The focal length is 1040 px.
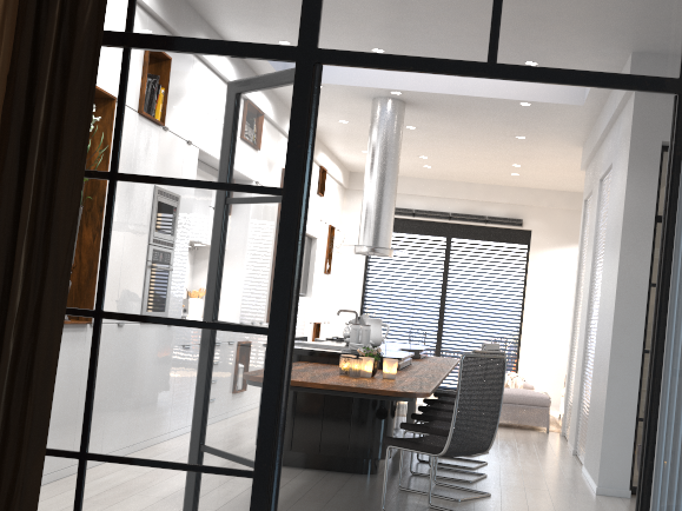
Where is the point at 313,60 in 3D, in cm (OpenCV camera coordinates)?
(-10, -71, 387)

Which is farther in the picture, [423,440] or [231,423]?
[423,440]

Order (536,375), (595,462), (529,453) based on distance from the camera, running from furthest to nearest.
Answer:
1. (536,375)
2. (529,453)
3. (595,462)

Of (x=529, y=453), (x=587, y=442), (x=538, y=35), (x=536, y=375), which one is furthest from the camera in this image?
(x=536, y=375)

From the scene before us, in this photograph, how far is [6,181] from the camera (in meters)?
3.68

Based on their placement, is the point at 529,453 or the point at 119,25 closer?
the point at 119,25

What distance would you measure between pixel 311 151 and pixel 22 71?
3.34 ft

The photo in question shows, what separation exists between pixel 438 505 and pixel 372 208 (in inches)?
171

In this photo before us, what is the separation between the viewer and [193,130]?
393cm

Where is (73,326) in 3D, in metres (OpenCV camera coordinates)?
(-0.98, 0.27, 3.95)

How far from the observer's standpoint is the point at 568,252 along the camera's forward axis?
52.5 ft

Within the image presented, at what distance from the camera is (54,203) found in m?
3.60

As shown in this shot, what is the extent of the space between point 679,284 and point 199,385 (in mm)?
1748

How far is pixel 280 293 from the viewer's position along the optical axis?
3.84 meters

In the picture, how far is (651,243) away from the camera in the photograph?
7.71 m

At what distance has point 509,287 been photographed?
53.4 feet

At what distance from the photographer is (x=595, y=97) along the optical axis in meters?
9.41

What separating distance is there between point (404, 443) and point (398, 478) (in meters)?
1.06

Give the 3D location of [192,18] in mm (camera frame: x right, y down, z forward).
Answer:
(-545, -878, 3961)

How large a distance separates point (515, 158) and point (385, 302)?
13.3 feet

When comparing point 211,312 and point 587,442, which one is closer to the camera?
point 211,312

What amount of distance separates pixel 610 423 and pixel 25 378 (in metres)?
5.17

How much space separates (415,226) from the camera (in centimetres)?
1653
